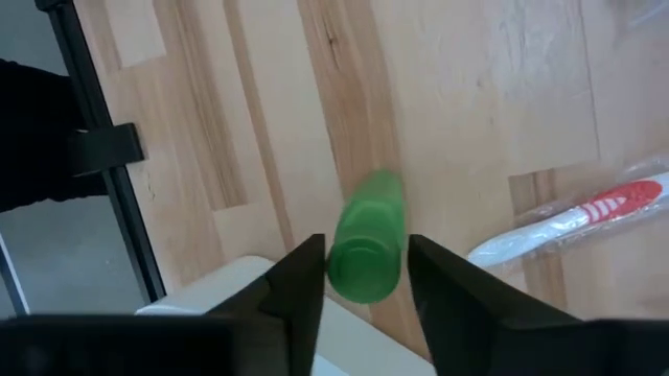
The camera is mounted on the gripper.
1. Give the 3D distance separating point (91, 271) and the red-white brush located at (585, 213).
The real-world distance between point (91, 271) and the red-white brush located at (585, 213) is approximately 322 millimeters.
2. Which is nearer to us in this shot, the red-white brush located at (585, 213) or point (440, 306)?
Between the red-white brush located at (585, 213) and point (440, 306), the one more in the foreground is point (440, 306).
3. the depth at point (138, 284)?
From the lens, point (138, 284) is about 239 millimeters away.
4. Find the depth of point (548, 40).
The distance between the lens and point (548, 40) is 161 millimeters.
